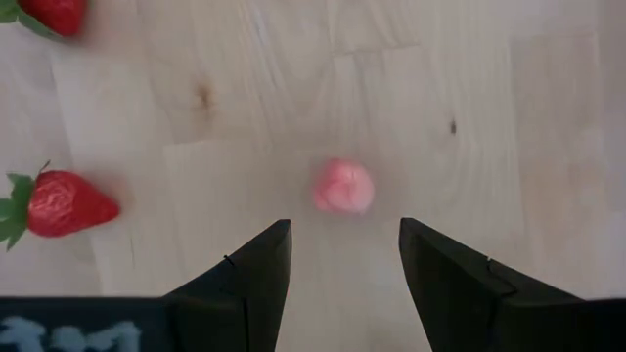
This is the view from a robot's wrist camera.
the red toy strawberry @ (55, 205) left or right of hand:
left
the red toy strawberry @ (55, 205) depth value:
138 millimetres
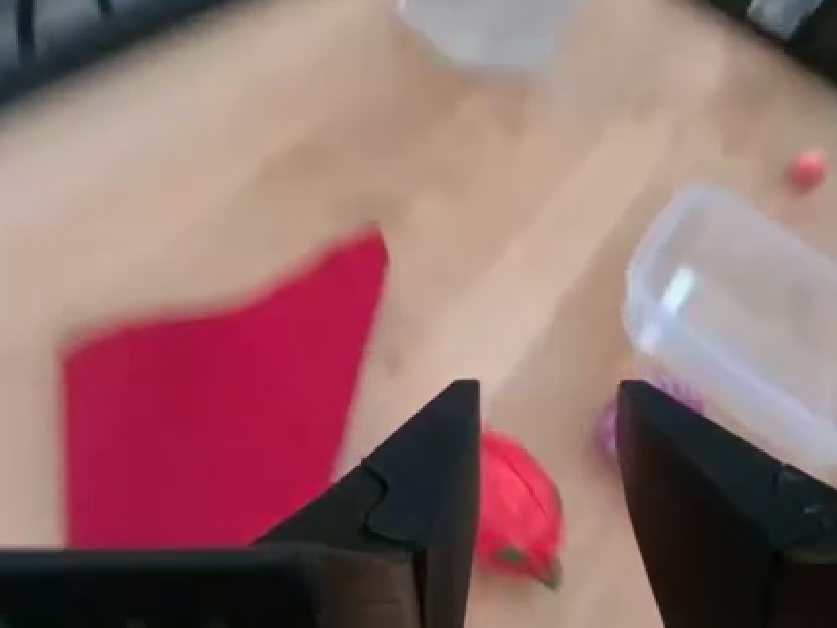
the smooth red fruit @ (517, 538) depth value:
272 millimetres
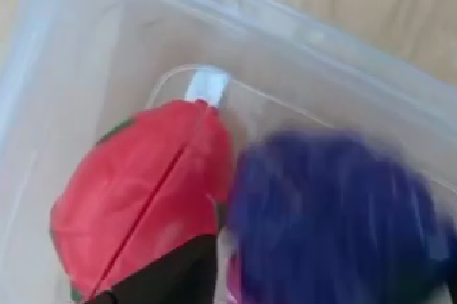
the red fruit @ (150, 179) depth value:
120 millimetres
